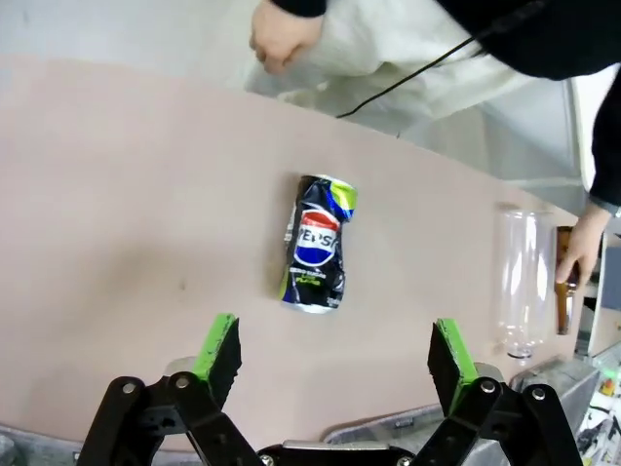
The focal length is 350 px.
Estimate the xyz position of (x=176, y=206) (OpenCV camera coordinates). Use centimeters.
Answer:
(-10.8, -2.2, 27.3)

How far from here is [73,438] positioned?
0.228m

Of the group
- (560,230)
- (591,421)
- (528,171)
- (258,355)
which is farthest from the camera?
(528,171)

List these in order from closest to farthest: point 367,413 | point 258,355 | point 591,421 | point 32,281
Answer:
1. point 32,281
2. point 258,355
3. point 367,413
4. point 591,421

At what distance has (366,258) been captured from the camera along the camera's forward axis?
360 millimetres

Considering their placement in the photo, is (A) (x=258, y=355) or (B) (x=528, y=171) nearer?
(A) (x=258, y=355)

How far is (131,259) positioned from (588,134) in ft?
3.316

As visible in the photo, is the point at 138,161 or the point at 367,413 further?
the point at 367,413

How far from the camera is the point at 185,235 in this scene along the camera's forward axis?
10.93 inches

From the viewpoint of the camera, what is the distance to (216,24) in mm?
1048

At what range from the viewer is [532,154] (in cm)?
202.2

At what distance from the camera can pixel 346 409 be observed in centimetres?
35.6

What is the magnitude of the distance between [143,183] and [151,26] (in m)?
1.018

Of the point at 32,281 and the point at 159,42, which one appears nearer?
the point at 32,281

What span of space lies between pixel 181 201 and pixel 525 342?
1.946 feet

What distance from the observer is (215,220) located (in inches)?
11.37

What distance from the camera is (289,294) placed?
0.920 feet

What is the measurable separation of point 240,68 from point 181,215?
993 mm

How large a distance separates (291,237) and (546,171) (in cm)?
253.2

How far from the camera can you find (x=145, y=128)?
258 mm

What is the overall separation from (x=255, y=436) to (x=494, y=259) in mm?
395

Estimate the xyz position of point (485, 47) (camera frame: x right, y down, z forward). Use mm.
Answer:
(202, -215, 334)

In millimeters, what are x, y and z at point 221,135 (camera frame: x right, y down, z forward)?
(-75, -83, 287)
